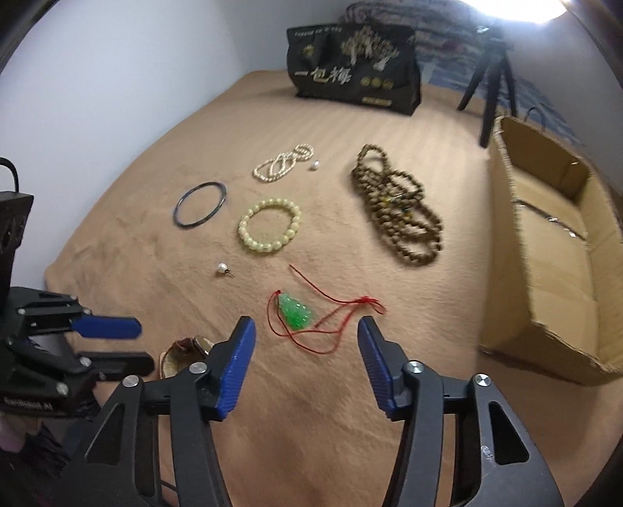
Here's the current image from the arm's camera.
The surface at (248, 263) is less than 40 cm from camera, true?
Yep.
Which sits in front relative to the camera, the surface at (189, 389) or the surface at (419, 350)?
It's the surface at (189, 389).
How far does the surface at (163, 424) lie from the point of view of this shot? Roughly is fine.
It's roughly 14 cm from the lens.
Give me the depth of the surface at (379, 343). Roughly is fine.
9 cm, roughly.
What's the depth to the surface at (289, 284)? Roughly is fine.
Maybe 19 cm.
From the camera, how far is the surface at (351, 280)? Roughly is fine.
Depth: 18 cm.
Tell me how far it is between the surface at (379, 343) and the surface at (289, 284). Roughly is fine.
11 cm or so.
distance from the surface at (248, 263) to the surface at (419, 350)? Roughly is fine.
Roughly 16 cm.
